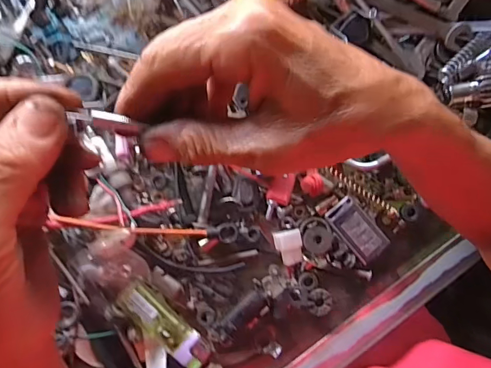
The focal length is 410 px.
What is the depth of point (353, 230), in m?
0.348
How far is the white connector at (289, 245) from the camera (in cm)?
34.5
